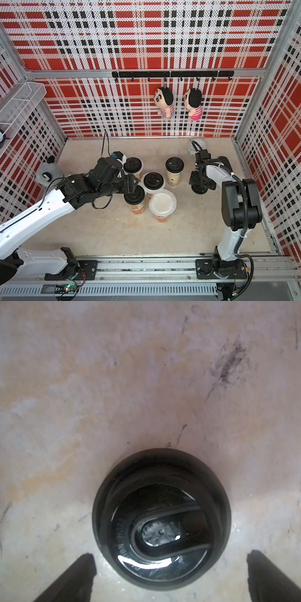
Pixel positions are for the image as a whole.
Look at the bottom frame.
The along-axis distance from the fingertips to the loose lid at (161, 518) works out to 18 mm.
